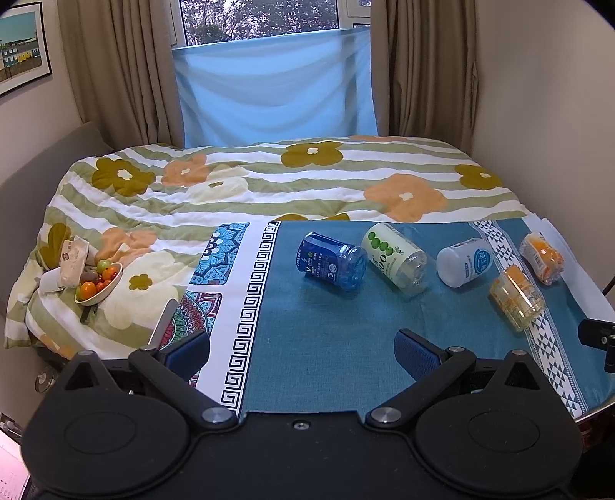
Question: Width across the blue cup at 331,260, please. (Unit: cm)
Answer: roughly 5.9 centimetres

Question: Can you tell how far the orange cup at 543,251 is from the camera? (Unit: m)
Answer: roughly 0.355 metres

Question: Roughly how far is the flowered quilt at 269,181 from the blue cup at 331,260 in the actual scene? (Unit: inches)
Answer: roughly 29.3 inches

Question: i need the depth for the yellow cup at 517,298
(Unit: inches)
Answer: roughly 11.9 inches

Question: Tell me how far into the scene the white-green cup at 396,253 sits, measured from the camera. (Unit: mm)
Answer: roughly 375 millimetres

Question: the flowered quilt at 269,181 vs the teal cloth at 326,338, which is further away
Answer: the flowered quilt

